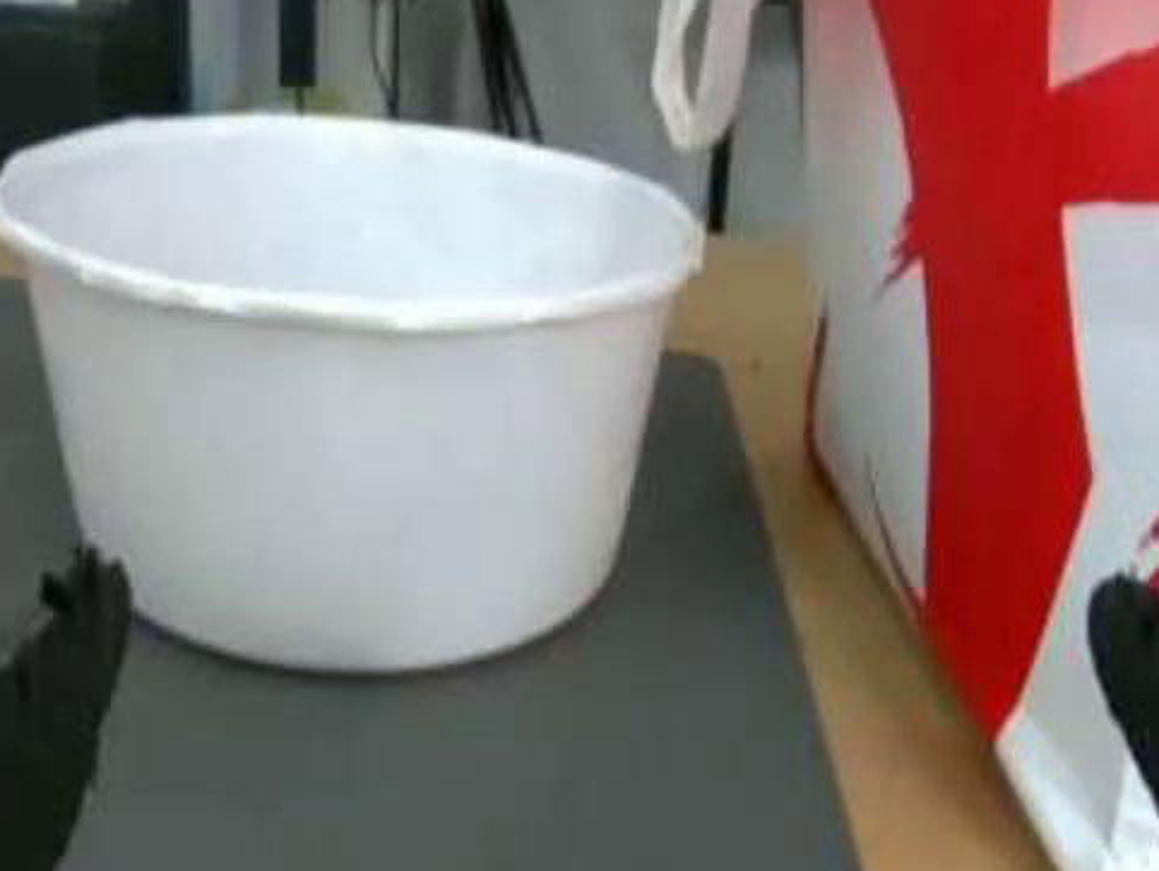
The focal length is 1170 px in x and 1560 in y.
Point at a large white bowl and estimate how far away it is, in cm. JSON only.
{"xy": [349, 350], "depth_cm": 29.9}
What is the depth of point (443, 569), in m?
0.336
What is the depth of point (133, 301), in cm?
30.3
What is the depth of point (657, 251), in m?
0.412
